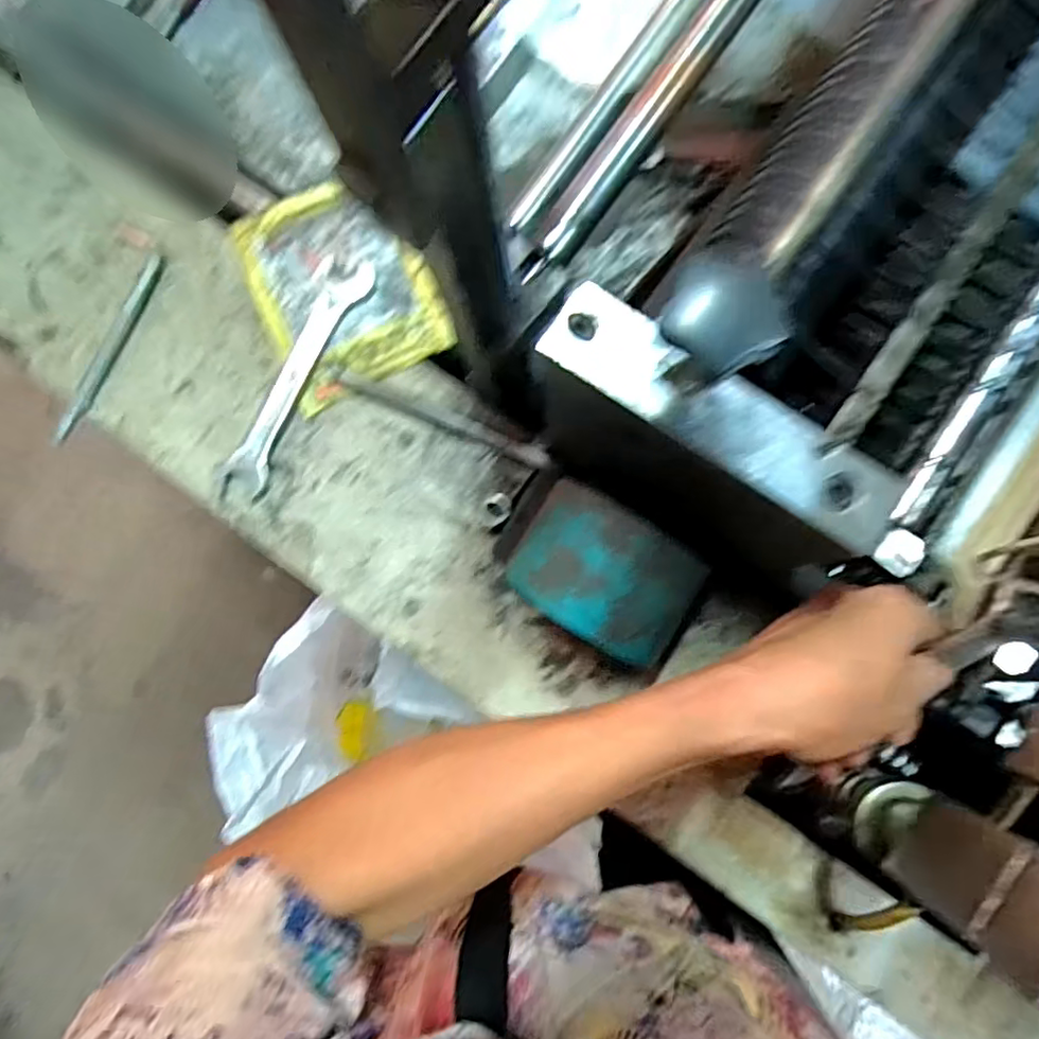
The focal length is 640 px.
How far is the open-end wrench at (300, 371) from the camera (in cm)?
42.2
